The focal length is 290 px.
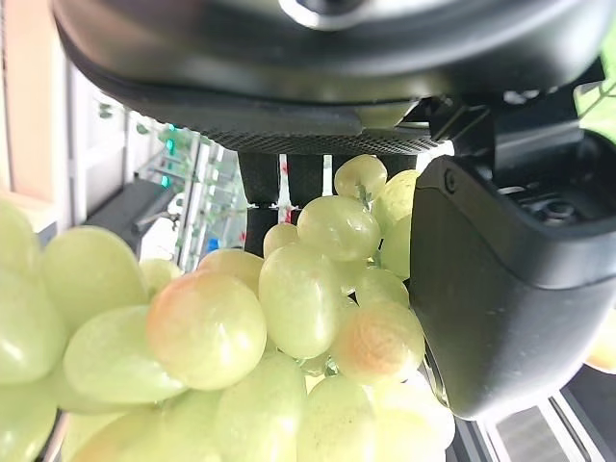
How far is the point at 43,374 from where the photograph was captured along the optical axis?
7.3 cm

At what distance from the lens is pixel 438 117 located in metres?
0.060

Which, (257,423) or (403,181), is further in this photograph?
(403,181)

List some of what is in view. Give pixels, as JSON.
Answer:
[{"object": "grapes", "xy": [289, 317]}]

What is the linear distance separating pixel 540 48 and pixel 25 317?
115mm

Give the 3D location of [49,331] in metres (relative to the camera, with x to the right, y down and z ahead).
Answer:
(-0.068, 0.022, 0.072)

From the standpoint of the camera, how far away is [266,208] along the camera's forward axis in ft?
0.471

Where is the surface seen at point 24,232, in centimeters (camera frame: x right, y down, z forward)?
(-8.1, -0.2, 7.9)

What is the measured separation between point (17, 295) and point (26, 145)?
1.702 feet

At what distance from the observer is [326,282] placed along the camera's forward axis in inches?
3.23

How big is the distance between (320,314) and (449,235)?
0.038 m

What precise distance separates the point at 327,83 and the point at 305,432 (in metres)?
0.089

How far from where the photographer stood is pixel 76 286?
0.078 metres

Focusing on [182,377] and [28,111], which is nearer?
[182,377]

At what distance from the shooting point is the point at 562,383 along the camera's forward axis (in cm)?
7.0

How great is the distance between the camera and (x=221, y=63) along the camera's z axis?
0.155ft

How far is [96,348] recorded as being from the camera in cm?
6.8

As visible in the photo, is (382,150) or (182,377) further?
(382,150)
